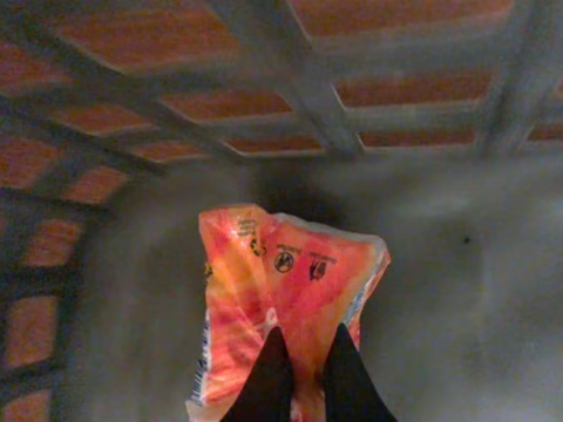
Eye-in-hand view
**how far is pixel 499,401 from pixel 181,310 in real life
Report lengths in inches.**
4.0

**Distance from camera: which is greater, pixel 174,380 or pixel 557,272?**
pixel 174,380

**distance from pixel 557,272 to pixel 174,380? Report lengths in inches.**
4.8

